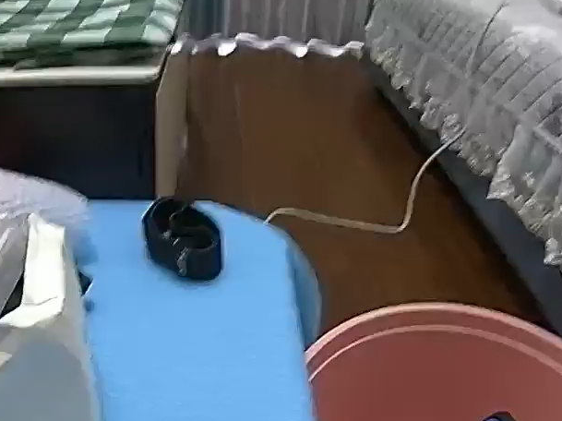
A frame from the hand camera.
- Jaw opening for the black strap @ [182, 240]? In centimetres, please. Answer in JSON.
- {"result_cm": 4.4}
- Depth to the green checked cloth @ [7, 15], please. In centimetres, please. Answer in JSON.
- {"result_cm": 47.6}
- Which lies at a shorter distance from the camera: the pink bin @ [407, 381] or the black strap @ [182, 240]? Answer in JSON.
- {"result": "black strap"}
